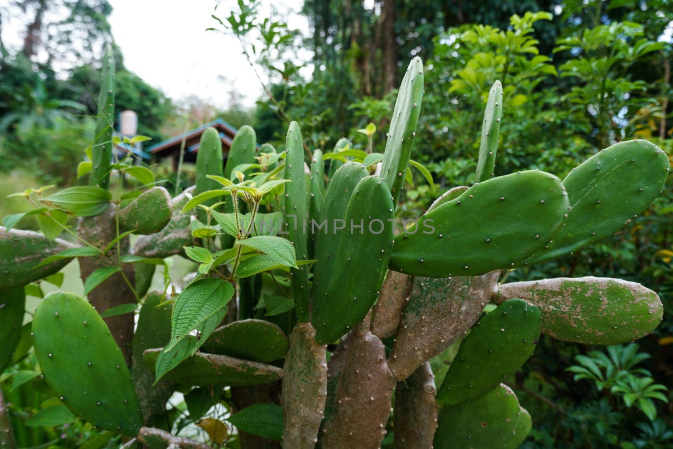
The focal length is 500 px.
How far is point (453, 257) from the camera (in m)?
0.546
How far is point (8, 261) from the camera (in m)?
0.768
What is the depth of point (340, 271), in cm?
57.4
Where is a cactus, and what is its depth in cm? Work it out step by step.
Pixel: (590, 307)
Edges: (497, 296), (661, 317)
Apparent span = √((661 − 497)² + (317 − 296)²) = 165 px
Actual span ≈ 21.7 cm
Distance from the camera = focal length × actual span ÷ apparent span = 500 × 21.7 ÷ 165 = 65.8 cm
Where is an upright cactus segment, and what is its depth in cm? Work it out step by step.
Pixel: (297, 217)
Edges: (292, 122), (302, 321)
Apparent span = √((302 − 292)² + (321 − 122)²) = 199 px
Actual span ≈ 24.2 cm
Distance from the camera = focal length × actual span ÷ apparent span = 500 × 24.2 ÷ 199 = 60.8 cm
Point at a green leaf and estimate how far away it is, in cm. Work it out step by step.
Pixel: (198, 306)
Edges: (164, 350), (223, 280)
Apparent span = √((223 − 164)² + (350 − 280)²) = 92 px
Actual span ≈ 9.6 cm
Distance from the camera = focal length × actual span ÷ apparent span = 500 × 9.6 ÷ 92 = 52.2 cm
